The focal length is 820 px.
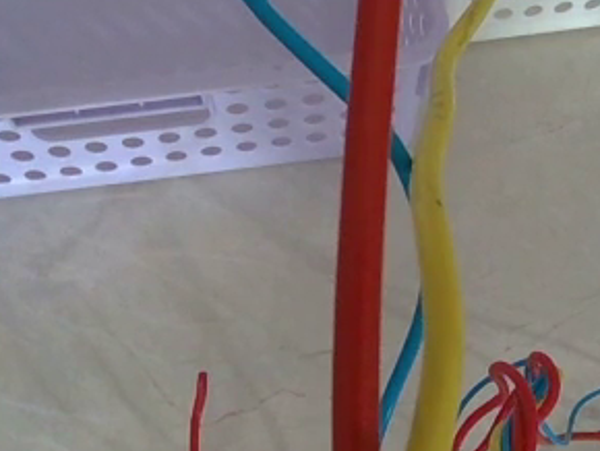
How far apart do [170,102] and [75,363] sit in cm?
11.4

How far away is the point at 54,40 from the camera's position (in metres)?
0.41

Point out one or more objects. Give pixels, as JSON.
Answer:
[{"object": "red cable", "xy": [367, 135]}]

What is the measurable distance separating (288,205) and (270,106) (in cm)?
5.6

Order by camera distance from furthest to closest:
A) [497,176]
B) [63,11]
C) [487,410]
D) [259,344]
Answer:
[63,11] > [497,176] > [259,344] > [487,410]

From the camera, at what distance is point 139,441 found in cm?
31.7

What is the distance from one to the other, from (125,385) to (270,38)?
0.589ft

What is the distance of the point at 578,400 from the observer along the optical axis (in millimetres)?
312

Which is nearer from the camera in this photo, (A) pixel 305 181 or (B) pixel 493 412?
(B) pixel 493 412

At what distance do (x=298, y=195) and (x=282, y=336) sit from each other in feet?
0.21

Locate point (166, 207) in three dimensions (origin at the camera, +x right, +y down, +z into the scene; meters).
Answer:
(-0.058, -0.008, 0.363)

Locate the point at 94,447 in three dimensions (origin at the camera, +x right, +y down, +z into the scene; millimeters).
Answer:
(-78, 85, 317)

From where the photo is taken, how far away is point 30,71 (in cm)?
39.9

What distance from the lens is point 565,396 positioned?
31.3 centimetres

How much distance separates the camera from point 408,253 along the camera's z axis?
1.135ft

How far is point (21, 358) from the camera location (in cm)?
33.6

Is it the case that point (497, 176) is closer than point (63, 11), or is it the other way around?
point (497, 176)

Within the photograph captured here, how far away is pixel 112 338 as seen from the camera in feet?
1.11
